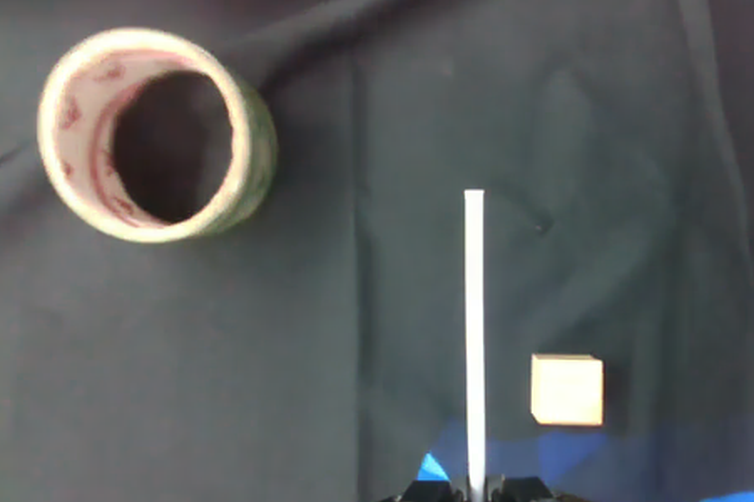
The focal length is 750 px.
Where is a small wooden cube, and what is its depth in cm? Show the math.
Pixel: (569, 375)
Edge pixels: (532, 390), (602, 390)
Size in the image = 602 - 532 = 70 px
Actual size: about 3.3 cm
Distance from the camera = focal length * actual size / size in the image = 750 * 3.3 / 70 = 35.4 cm
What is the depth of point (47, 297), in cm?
36.8
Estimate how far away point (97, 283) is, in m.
0.37
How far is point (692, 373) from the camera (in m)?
0.38
